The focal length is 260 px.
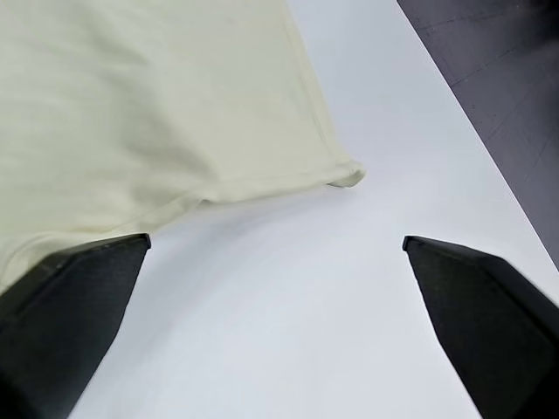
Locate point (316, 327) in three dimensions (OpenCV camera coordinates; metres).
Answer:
(0.026, 0.073, 0.186)

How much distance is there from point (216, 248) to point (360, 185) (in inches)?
5.72

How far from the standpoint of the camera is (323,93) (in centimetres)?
25.3

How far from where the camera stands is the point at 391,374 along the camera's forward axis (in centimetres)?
20.5

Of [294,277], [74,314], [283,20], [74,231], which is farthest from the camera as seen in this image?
[283,20]

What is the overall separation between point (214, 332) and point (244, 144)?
130 millimetres

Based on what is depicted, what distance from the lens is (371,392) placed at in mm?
193

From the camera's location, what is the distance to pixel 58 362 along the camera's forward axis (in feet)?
0.189

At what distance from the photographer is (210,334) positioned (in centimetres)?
15.4

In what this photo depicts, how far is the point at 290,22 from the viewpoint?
0.259 meters

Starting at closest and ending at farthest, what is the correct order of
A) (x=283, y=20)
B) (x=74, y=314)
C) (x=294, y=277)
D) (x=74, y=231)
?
(x=74, y=314) → (x=74, y=231) → (x=294, y=277) → (x=283, y=20)

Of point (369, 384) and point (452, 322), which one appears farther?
point (369, 384)

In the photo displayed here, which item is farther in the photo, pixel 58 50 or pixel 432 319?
pixel 58 50

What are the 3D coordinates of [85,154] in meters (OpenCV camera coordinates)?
(-0.109, -0.039, 0.149)

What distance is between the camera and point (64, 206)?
0.452 ft

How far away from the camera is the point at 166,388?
0.138 metres

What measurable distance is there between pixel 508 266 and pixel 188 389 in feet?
0.499

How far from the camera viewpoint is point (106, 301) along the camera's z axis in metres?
0.074

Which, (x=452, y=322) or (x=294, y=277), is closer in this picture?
(x=452, y=322)

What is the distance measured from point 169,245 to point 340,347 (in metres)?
0.137

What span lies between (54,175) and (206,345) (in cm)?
12.3

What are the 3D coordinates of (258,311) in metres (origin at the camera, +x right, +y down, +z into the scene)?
(-0.014, 0.056, 0.171)

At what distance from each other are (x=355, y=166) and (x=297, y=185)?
0.218 feet
